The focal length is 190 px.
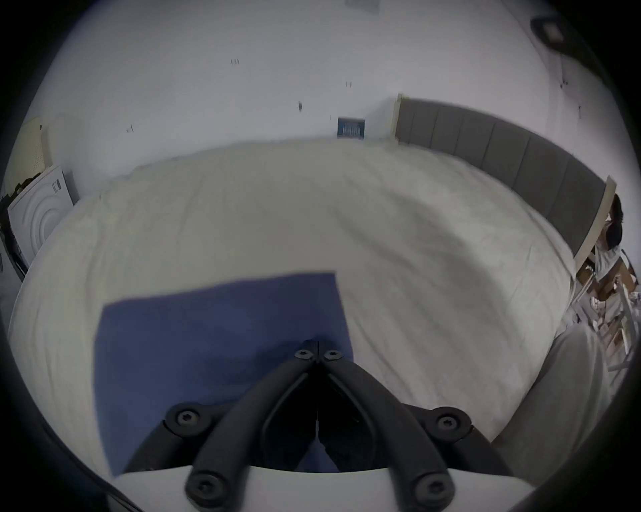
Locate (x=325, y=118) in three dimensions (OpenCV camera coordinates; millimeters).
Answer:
(26, -778, 883)

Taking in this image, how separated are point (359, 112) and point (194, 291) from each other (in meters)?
1.21

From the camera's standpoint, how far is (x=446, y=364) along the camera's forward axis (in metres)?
0.13

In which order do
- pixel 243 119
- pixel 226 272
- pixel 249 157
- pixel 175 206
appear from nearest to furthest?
pixel 226 272 < pixel 175 206 < pixel 249 157 < pixel 243 119

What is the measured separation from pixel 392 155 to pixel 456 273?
57.3 centimetres

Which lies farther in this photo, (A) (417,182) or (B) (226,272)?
(A) (417,182)

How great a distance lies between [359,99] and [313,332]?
1227 millimetres

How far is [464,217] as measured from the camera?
31.1 centimetres

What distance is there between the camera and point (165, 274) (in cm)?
17.5

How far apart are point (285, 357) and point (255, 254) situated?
0.12 metres

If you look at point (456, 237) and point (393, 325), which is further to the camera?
point (456, 237)

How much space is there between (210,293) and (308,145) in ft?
2.25

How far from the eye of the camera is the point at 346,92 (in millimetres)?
799

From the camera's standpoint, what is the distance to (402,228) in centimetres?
26.6

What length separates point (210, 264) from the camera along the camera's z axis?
0.636 feet

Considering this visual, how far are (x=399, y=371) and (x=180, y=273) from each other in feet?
0.80

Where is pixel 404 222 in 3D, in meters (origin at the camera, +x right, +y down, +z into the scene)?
(0.131, -0.054, 0.277)

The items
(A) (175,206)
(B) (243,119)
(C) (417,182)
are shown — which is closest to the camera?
(A) (175,206)

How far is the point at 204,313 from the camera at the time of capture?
144mm

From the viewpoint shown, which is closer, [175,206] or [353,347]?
[353,347]

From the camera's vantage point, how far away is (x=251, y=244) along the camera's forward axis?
0.22 m

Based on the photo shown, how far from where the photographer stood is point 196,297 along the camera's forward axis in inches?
6.07

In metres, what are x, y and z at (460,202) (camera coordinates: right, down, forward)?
(0.331, -0.129, 0.359)
